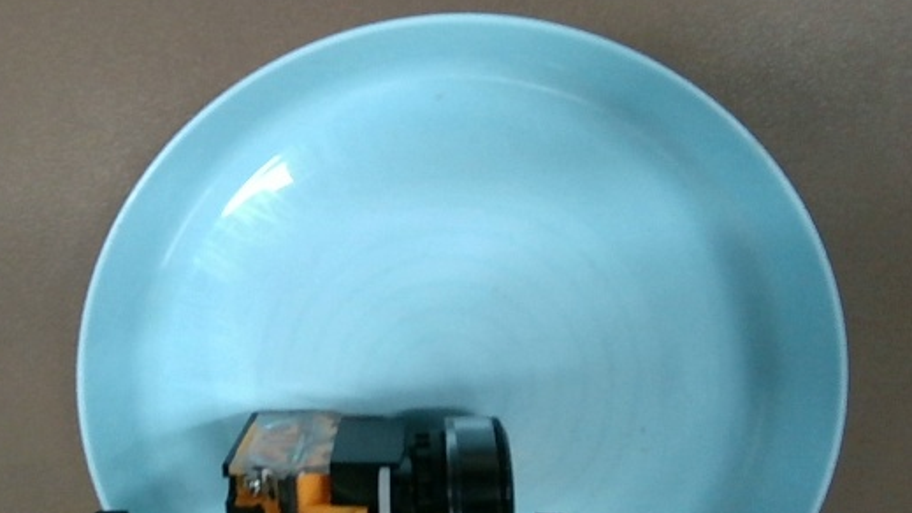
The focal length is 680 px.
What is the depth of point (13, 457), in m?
0.196
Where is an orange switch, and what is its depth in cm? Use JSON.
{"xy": [369, 498], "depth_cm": 15.3}
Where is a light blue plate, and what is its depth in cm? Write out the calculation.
Pixel: (512, 218)
Opposite edges: (90, 467), (825, 252)
Apparent span = √((825 - 90)² + (467 - 252)²) = 766 px
True span ≈ 18.3 cm
Depth = focal length · true span / apparent span = 680 · 18.3 / 766 = 16.2 cm
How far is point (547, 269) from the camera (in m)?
0.172
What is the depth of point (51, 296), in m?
0.186
